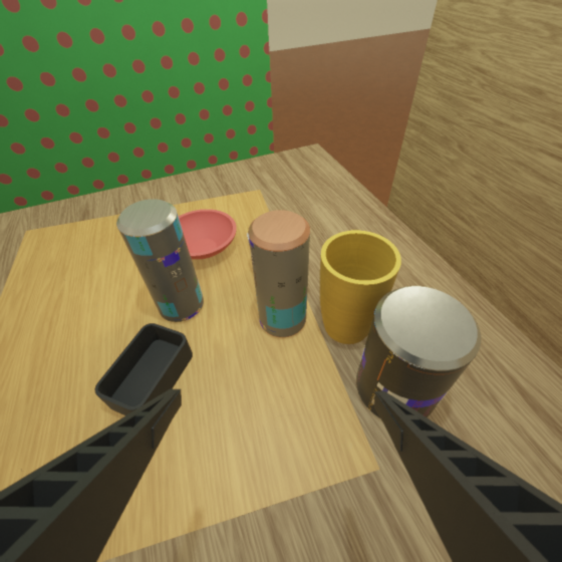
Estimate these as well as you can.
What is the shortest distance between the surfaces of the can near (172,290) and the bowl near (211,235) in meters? 0.029 metres
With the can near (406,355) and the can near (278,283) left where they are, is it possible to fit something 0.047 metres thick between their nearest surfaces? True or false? true
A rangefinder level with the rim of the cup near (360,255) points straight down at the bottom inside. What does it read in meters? 0.098 metres
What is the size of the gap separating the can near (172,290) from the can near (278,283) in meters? 0.069 metres
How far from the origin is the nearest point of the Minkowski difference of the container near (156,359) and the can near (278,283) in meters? 0.078 metres
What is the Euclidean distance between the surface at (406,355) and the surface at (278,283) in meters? 0.122 metres
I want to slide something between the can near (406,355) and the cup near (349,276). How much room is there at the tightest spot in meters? 0.010 metres
